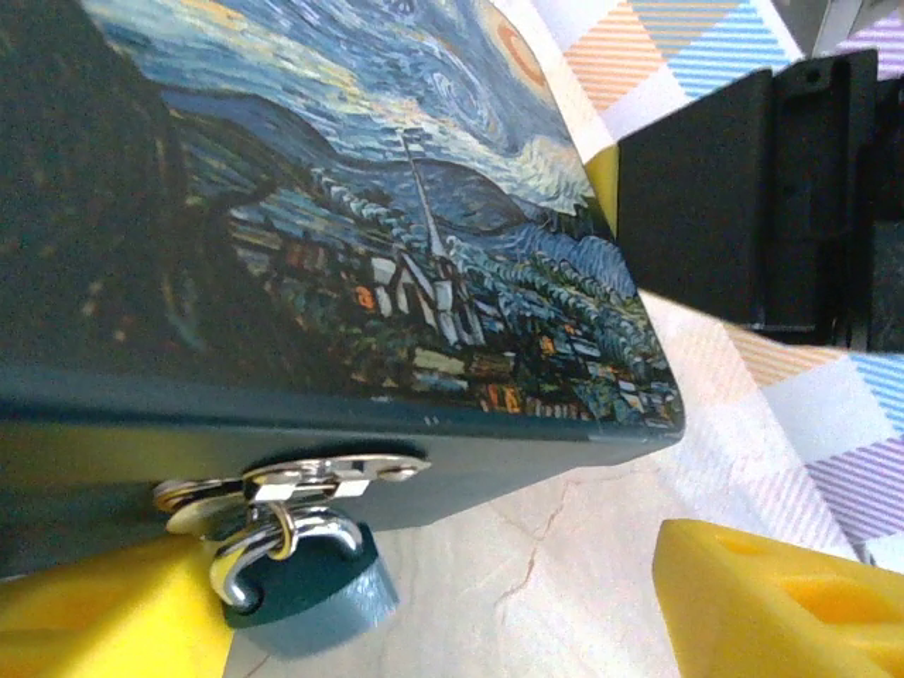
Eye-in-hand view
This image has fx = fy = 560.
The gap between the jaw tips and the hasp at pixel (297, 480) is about 3.8 centimeters.
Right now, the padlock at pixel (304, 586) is 2.5 centimeters from the gripper tips.
